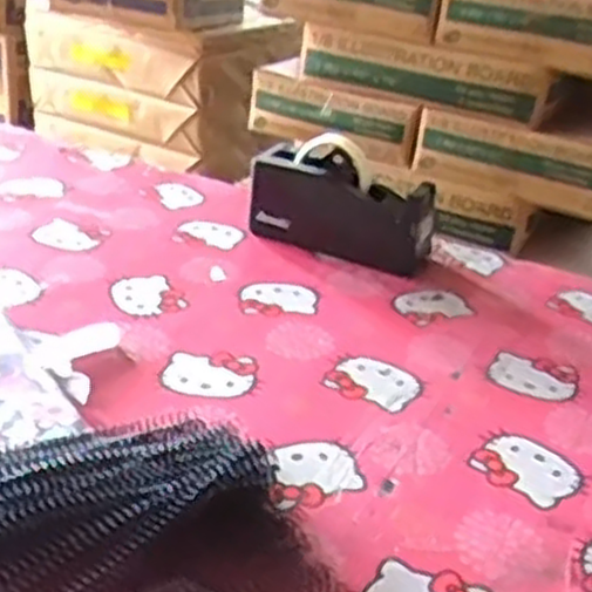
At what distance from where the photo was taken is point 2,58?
2.512 meters

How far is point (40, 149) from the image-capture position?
121.3 cm

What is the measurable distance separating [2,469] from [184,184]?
646 mm

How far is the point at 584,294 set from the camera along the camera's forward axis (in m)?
1.001

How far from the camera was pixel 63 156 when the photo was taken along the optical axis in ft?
3.995

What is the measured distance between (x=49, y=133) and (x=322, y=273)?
5.533 feet

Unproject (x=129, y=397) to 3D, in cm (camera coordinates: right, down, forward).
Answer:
(-13.6, 8.3, 73.9)

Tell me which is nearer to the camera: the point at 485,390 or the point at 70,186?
the point at 485,390

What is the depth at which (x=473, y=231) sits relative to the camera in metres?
1.960

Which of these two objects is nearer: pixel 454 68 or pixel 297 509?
pixel 297 509

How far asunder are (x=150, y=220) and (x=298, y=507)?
1.688ft

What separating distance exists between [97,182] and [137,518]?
665 millimetres

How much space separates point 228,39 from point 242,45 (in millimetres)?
48

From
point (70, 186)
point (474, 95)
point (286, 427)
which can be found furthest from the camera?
point (474, 95)

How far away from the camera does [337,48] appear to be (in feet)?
6.478

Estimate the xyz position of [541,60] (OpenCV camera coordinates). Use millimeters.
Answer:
(485, -466, 1821)

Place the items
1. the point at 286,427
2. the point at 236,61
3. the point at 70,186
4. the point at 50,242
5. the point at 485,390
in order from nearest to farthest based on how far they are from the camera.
the point at 286,427
the point at 485,390
the point at 50,242
the point at 70,186
the point at 236,61

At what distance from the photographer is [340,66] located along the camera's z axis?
195.6cm

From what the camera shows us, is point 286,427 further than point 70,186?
No

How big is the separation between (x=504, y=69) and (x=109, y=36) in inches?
39.42

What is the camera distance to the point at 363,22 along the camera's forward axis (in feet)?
6.214

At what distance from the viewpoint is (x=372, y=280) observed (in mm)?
971

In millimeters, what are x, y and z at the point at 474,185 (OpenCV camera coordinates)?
(368, -227, 1891)
